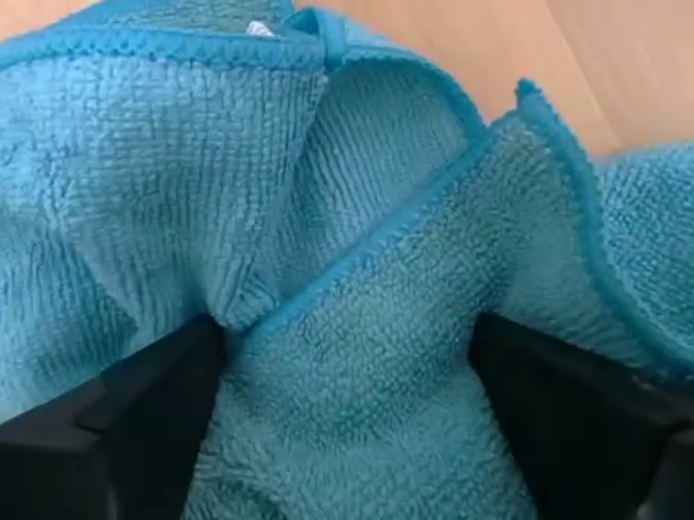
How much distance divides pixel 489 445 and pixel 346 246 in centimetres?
5.1

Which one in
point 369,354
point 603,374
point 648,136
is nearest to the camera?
point 603,374

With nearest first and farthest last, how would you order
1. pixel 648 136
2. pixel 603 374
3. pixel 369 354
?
pixel 603 374 < pixel 369 354 < pixel 648 136

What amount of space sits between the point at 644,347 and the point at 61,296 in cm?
11.7

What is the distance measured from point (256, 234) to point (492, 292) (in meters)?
0.051

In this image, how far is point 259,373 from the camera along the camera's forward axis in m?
0.098

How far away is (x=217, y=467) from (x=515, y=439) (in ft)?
0.200

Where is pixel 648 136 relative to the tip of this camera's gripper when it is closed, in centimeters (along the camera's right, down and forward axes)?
(7.2, -5.0, 1.0)

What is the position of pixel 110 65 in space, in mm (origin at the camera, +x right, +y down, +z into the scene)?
(-41, -34, 78)

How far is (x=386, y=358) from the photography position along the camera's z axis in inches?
3.86

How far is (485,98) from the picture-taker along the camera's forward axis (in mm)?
119

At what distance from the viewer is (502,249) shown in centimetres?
10.2

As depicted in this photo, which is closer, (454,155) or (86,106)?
(86,106)

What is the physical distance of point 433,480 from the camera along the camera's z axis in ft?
0.318

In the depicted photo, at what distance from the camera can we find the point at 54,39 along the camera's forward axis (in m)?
0.080

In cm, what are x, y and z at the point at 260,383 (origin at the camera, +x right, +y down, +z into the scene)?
(-1.8, 2.6, 9.8)

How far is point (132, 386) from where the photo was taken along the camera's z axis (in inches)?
2.73

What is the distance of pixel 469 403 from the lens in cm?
10.1

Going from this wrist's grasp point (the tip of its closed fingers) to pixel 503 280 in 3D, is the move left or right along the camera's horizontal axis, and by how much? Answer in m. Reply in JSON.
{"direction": "right", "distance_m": 0.032}

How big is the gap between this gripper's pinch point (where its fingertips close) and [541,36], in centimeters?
9.0

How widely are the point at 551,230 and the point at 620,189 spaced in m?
0.023

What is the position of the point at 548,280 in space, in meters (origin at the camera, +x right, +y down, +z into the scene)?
(0.041, 0.004, 0.100)

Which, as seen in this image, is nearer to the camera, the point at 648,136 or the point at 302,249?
the point at 302,249

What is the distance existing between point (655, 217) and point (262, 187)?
0.276ft

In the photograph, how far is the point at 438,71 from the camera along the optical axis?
100mm

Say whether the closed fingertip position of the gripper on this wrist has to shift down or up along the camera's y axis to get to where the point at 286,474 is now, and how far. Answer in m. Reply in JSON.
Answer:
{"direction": "down", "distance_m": 0.025}
